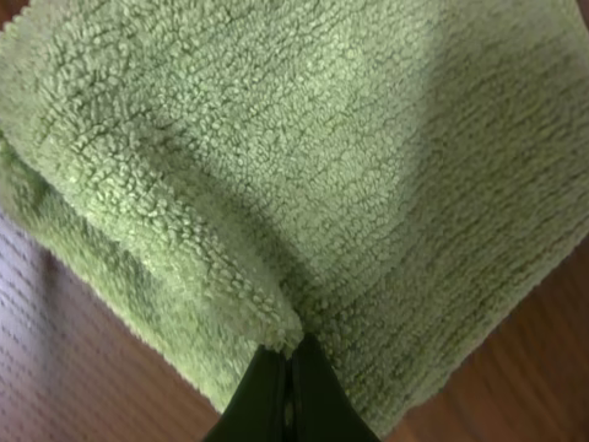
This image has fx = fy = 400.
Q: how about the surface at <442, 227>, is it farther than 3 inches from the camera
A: Yes
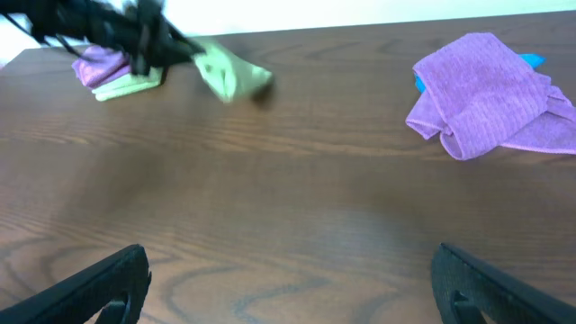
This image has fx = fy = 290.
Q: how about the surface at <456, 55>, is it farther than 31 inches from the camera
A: No
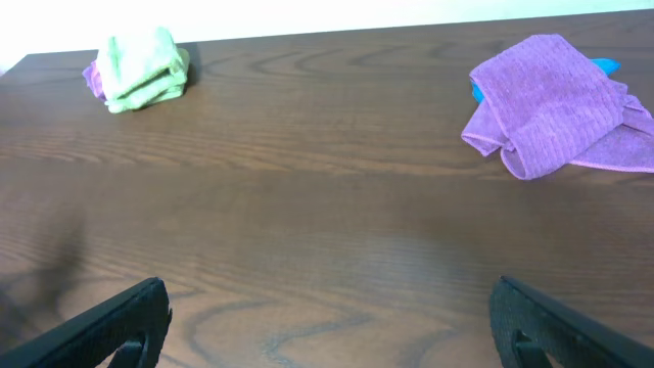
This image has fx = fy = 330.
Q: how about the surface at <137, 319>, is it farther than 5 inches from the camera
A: No
